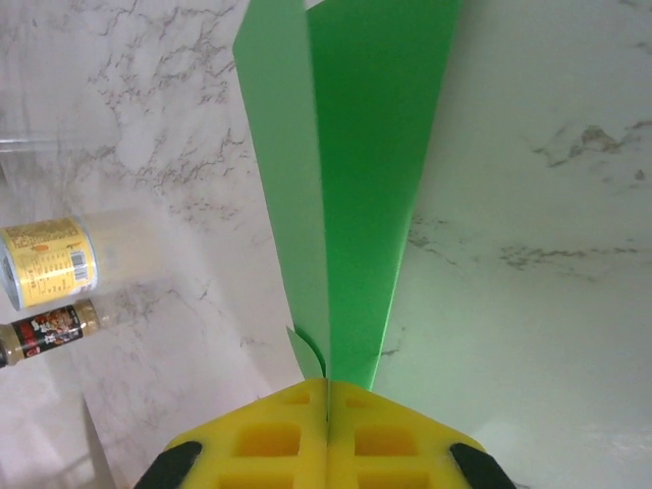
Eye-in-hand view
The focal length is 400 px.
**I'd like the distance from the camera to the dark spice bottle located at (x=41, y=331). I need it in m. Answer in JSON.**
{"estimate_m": 0.375}

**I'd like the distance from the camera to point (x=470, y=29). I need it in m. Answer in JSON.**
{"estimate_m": 0.104}

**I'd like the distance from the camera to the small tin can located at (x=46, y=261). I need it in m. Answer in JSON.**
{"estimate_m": 0.340}

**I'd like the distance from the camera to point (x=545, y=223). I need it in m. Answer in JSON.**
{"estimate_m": 0.102}

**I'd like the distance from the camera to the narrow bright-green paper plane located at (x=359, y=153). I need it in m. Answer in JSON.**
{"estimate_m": 0.124}

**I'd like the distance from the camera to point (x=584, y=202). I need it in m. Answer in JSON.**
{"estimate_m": 0.095}

